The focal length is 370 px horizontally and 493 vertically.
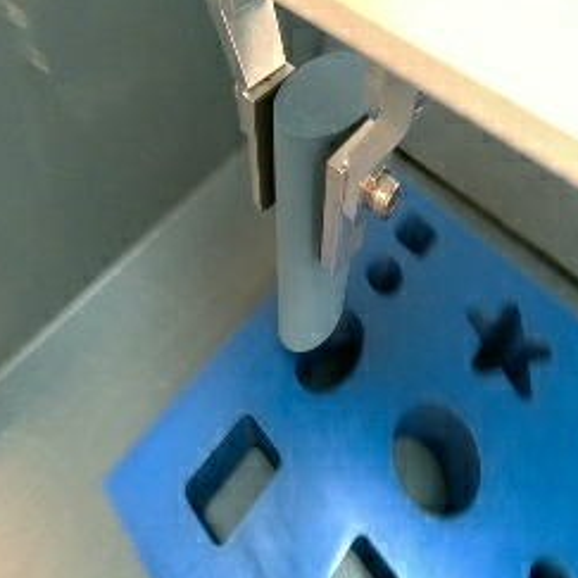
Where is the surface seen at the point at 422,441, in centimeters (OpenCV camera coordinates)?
(8.1, 7.0, 22.5)

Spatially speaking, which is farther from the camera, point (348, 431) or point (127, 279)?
point (127, 279)

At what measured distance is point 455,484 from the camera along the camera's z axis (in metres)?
0.206

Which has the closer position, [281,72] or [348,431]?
[281,72]

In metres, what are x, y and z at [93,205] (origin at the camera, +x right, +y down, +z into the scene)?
(-0.141, -0.045, 0.267)

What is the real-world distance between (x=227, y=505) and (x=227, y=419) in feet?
0.174

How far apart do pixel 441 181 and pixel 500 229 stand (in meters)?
0.056

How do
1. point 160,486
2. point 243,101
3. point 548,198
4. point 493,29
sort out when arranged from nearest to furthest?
1. point 493,29
2. point 243,101
3. point 160,486
4. point 548,198

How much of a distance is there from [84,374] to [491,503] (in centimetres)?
25.4

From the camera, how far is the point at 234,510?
21.6 cm

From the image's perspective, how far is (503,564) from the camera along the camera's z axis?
0.160m

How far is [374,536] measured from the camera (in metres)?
0.166

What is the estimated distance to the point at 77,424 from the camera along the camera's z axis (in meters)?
0.242

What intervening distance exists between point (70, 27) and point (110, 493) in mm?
203

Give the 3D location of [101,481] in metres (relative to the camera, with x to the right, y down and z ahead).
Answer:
(-0.116, 0.090, 0.226)

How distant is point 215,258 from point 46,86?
0.136 meters

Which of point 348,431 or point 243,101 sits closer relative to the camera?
point 243,101

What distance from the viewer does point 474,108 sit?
0.215 feet

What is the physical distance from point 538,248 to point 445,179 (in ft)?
0.266

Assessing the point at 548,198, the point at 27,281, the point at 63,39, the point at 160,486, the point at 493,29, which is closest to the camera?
the point at 493,29

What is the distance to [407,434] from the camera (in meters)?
0.222

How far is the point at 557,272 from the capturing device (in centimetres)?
28.2

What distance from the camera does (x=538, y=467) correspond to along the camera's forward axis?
17.7 cm
